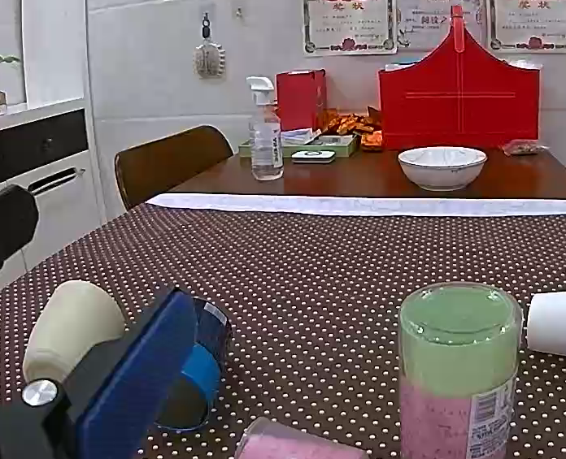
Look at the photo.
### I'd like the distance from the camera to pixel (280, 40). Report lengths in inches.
56.9 in.

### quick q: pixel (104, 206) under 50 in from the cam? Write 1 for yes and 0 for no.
0

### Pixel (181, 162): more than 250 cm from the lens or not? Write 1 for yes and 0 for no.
0

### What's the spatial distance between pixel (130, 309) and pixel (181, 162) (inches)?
27.0 in.

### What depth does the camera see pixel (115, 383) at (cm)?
8.5 cm.

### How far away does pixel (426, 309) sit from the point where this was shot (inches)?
10.2 in.

